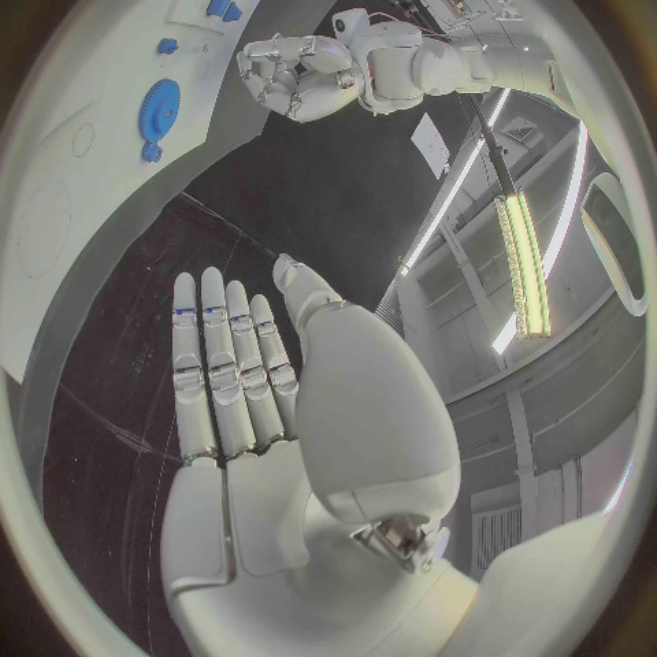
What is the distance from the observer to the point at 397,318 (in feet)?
5.772

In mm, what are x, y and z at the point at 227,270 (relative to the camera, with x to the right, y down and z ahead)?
(-430, -210, 762)

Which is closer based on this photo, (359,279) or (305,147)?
(305,147)

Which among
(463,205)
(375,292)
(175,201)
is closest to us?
(175,201)

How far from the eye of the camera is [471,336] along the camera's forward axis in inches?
81.29

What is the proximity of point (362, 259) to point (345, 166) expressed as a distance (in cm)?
44.1

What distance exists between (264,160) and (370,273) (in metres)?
0.789

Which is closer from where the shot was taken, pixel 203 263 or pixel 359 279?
pixel 203 263

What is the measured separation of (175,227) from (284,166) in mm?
559

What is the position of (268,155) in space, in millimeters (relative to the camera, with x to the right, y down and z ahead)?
(-252, -655, 708)

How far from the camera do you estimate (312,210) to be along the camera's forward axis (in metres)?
0.877

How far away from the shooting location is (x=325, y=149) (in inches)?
29.88

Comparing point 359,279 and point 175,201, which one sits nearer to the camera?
point 175,201

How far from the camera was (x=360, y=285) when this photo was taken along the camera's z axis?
1139mm

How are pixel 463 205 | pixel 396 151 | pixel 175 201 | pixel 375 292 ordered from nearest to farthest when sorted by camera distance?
pixel 175 201 → pixel 396 151 → pixel 375 292 → pixel 463 205

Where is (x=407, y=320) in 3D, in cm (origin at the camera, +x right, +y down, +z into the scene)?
(95.4, -6.2, 194.5)

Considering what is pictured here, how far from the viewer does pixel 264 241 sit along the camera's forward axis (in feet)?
2.880

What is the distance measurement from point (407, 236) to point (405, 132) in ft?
1.745

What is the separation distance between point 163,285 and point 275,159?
676 mm

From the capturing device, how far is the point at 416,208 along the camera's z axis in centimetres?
101.2

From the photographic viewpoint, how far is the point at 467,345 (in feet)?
6.826

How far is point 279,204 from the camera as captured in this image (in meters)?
0.825

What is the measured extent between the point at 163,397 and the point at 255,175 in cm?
86.1
